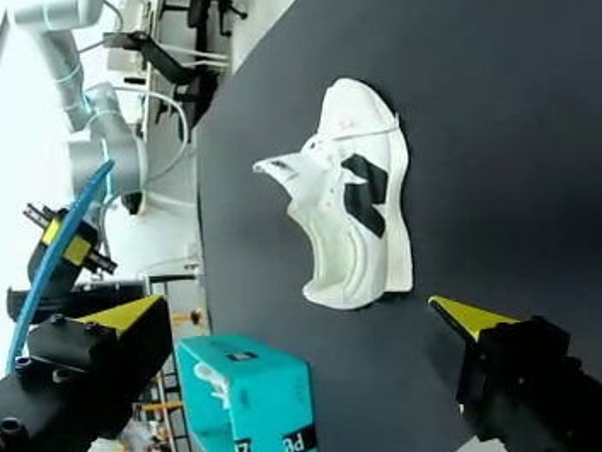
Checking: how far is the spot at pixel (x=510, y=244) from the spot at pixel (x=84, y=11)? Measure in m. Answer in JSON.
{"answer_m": 0.691}

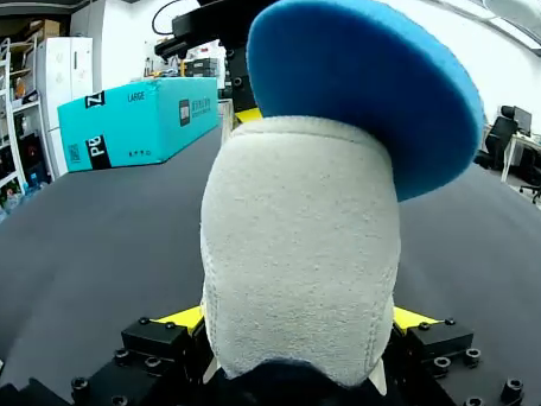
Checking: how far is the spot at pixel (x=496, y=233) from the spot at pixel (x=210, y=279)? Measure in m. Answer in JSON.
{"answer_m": 0.311}

